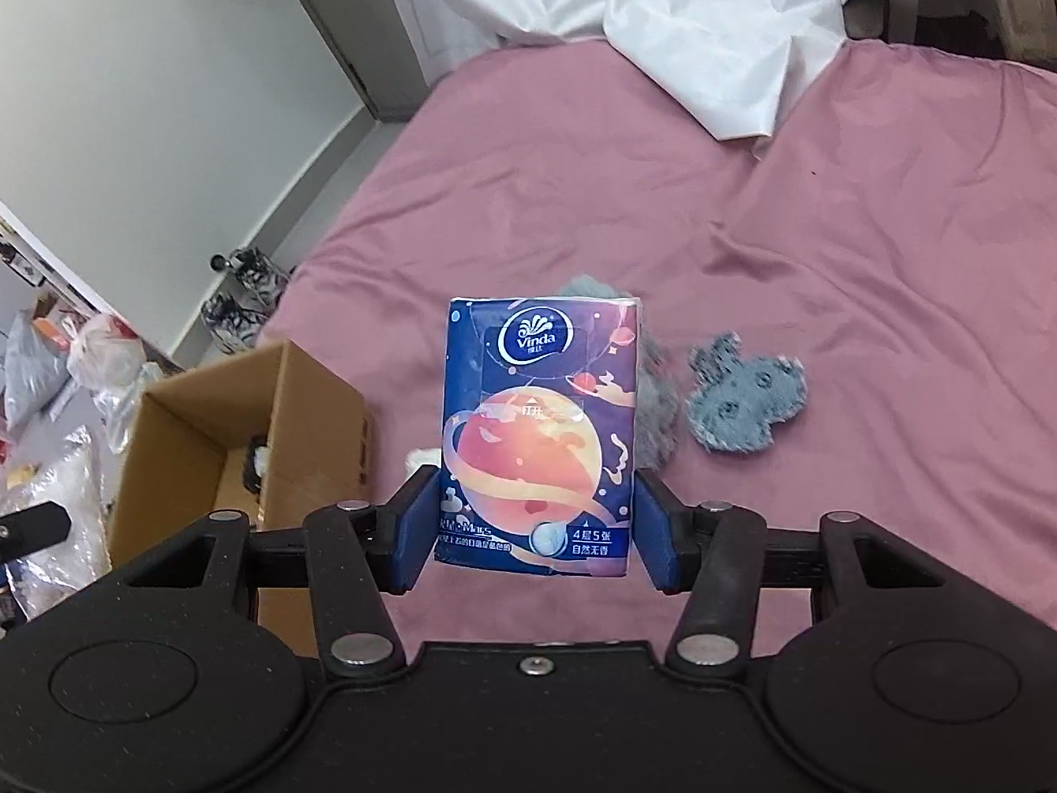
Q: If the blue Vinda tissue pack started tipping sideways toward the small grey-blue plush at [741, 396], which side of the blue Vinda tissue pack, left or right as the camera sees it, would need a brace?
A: right
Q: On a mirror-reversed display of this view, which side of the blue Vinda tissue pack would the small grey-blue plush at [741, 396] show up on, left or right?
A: left
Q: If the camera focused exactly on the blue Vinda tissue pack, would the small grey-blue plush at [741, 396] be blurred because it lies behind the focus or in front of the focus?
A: behind the focus
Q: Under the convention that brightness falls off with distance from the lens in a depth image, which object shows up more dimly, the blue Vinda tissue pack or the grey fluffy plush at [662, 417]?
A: the grey fluffy plush
